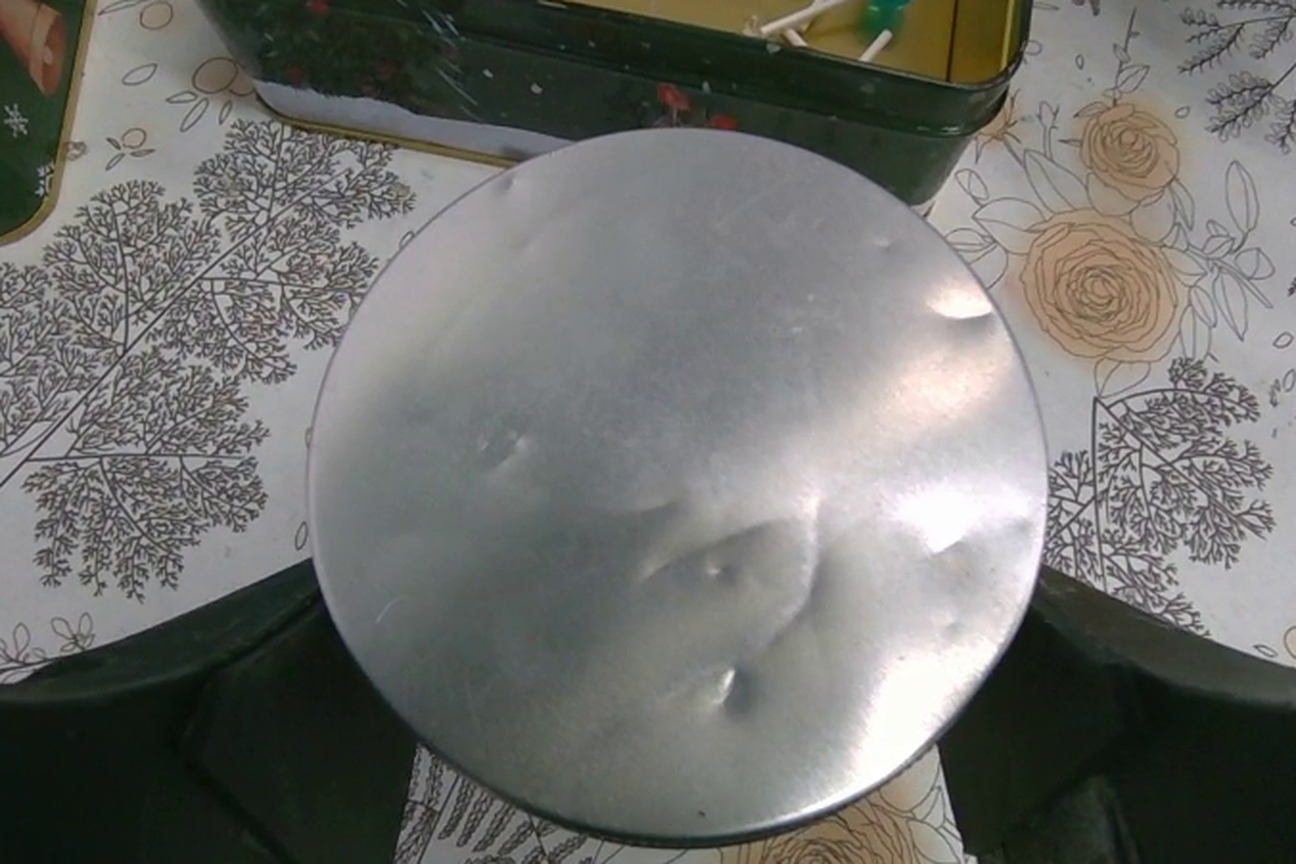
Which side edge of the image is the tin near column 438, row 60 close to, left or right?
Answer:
left
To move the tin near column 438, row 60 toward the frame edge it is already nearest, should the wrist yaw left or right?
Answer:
right
